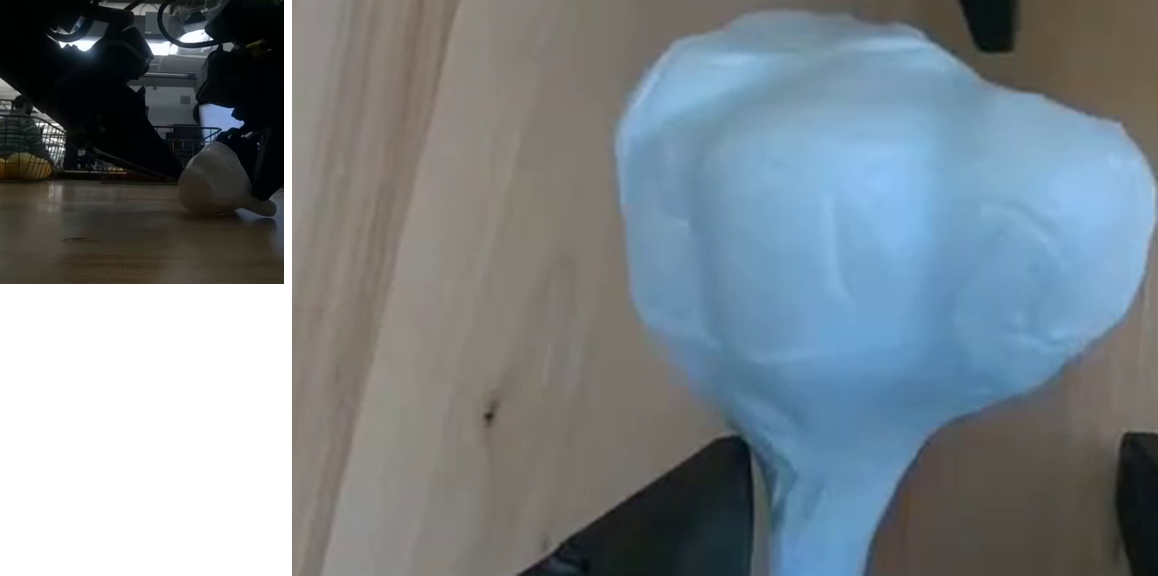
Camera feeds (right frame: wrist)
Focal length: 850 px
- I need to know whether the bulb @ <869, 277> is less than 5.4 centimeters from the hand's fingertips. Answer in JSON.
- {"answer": true}
